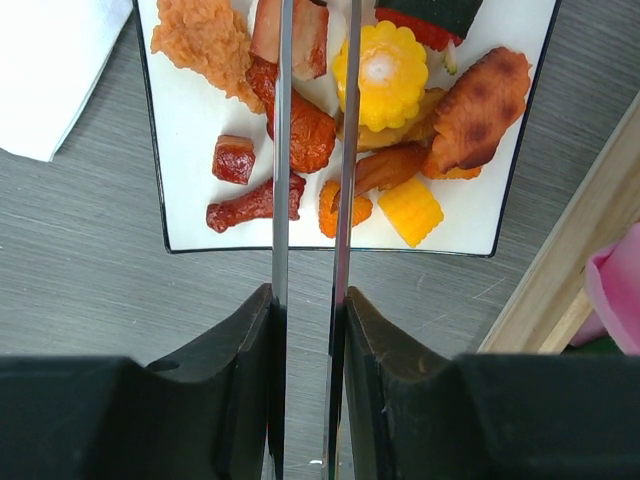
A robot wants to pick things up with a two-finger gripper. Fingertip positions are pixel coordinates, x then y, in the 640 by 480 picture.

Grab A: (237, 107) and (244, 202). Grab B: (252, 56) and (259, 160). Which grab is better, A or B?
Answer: A

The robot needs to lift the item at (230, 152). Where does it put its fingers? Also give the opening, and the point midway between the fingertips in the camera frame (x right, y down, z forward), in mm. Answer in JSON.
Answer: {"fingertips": [[197, 149], [276, 163]], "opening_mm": 45, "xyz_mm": [-44, -50, 222]}

